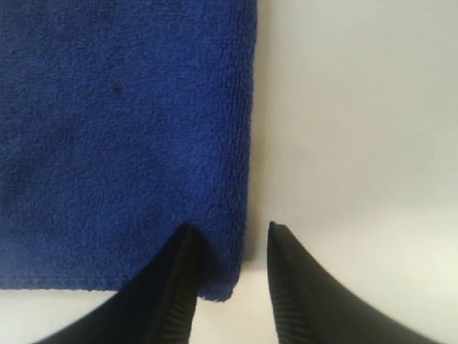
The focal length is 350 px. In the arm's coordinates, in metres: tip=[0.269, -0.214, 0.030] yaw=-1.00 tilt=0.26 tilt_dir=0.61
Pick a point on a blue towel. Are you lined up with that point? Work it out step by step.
Blue towel: at (126, 93)
Where the gripper would land: (232, 250)
Offset right in the image ≈ -0.038 m
Offset up in the image ≈ 0.053 m
Image right, in the arm's axes = (cos(yaw), sin(yaw)) = (cos(-1.00), sin(-1.00)) = (0.540, -0.841)
Image up, in the arm's axes = (-sin(yaw), cos(yaw)) = (0.841, 0.540)
Move = offset right × image right + offset up × image up = -0.038 × (0.540, -0.841) + 0.053 × (0.841, 0.540) = (0.024, 0.061) m
Target = tip + move = (0.269, -0.214) + (0.024, 0.061) = (0.293, -0.153) m
Distance to move = √(0.024² + 0.061²) = 0.066 m
Lined up (within 0.02 m)? 0.066 ≥ 0.02, so no
